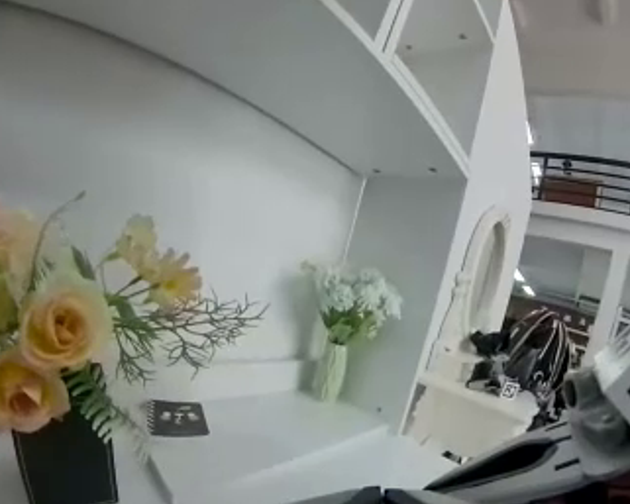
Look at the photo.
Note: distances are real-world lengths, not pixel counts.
- the spot at (x=324, y=463) → the spot at (x=140, y=481) length: 24.2 centimeters
- the spot at (x=517, y=393) → the spot at (x=248, y=434) length: 101.3 centimeters
- the spot at (x=299, y=383) → the spot at (x=540, y=279) length: 552.4 centimeters
- deeper object, the spot at (x=140, y=481) vs the spot at (x=299, y=383): the spot at (x=299, y=383)
- camera-nearest of the spot at (x=248, y=434) and the spot at (x=517, y=393): the spot at (x=248, y=434)
- distant one of the spot at (x=619, y=252), the spot at (x=540, y=279): the spot at (x=540, y=279)
